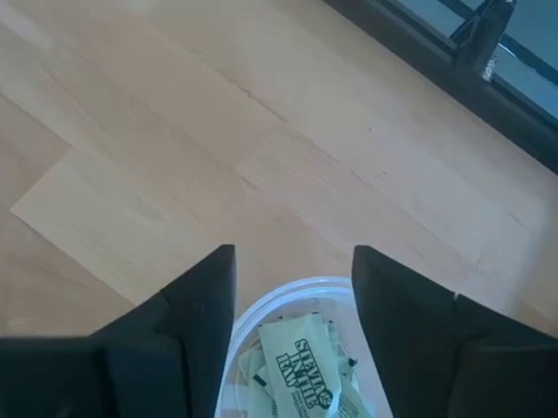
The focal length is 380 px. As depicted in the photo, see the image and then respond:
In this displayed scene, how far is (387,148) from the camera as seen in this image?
25.9cm

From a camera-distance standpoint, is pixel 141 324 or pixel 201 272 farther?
pixel 201 272

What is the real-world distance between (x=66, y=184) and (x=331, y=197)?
155 millimetres

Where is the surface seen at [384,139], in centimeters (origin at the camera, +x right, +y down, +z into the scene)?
(7.1, -4.7, 26.0)

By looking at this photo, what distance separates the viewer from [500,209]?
0.879 feet

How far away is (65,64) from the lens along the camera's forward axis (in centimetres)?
22.0

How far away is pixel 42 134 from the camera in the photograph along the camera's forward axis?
0.206 m

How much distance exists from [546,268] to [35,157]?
1.082ft

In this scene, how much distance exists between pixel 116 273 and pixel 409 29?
254mm

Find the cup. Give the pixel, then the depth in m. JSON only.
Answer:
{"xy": [248, 323], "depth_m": 0.153}

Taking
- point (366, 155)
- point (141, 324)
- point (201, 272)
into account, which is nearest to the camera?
point (141, 324)

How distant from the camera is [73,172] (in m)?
0.205

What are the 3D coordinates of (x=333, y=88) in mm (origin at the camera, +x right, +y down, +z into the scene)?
(37, -82, 261)

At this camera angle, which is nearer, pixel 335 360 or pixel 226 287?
pixel 226 287

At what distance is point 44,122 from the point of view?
0.681 ft

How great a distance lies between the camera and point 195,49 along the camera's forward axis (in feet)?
0.801

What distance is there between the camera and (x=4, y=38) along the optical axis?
21.4 centimetres

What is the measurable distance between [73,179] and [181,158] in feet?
0.201
